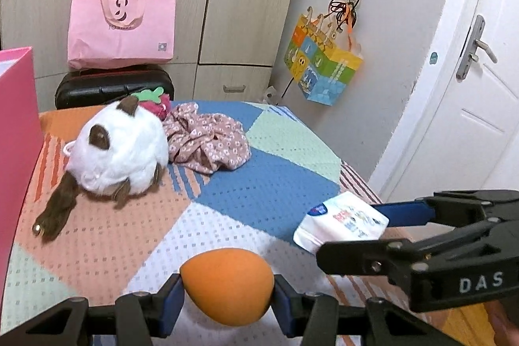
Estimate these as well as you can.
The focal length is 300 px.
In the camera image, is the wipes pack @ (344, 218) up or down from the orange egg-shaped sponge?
up
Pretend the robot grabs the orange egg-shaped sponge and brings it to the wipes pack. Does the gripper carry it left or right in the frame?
right
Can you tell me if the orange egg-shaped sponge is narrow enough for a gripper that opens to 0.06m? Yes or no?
yes
